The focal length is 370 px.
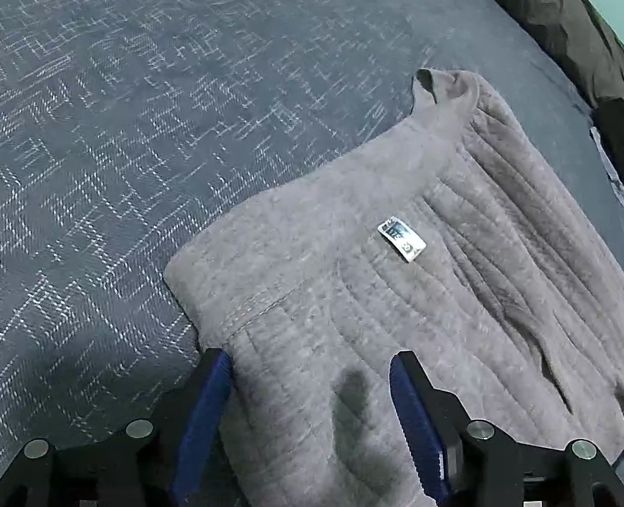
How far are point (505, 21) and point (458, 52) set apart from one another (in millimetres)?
379

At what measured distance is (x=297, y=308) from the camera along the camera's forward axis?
0.474 ft

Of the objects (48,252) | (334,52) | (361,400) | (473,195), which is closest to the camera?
(48,252)

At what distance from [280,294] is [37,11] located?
0.732 feet

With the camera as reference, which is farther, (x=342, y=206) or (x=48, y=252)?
(x=342, y=206)

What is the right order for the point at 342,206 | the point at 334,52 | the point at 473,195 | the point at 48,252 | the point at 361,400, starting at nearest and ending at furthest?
1. the point at 48,252
2. the point at 361,400
3. the point at 342,206
4. the point at 473,195
5. the point at 334,52

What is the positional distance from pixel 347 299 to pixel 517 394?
0.122m

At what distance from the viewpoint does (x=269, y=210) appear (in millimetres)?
152

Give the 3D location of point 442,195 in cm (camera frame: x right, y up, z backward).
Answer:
(7.5, 3.4, -20.3)

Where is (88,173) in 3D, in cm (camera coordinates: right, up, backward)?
(-9.4, 3.4, -13.2)

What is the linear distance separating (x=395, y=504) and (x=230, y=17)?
0.292 meters

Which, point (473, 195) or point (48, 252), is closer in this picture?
point (48, 252)

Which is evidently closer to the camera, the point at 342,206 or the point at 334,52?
the point at 342,206

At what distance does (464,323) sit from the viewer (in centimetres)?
18.3

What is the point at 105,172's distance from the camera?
13.6cm

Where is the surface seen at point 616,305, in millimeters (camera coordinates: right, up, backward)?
(263, -44, -237)

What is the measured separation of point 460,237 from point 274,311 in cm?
12.3

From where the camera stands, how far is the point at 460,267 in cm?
20.3

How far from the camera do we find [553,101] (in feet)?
1.638

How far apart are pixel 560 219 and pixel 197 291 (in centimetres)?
24.9

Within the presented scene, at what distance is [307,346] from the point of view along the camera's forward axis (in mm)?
140

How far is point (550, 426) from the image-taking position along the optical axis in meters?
0.182

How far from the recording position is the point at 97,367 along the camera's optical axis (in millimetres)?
110
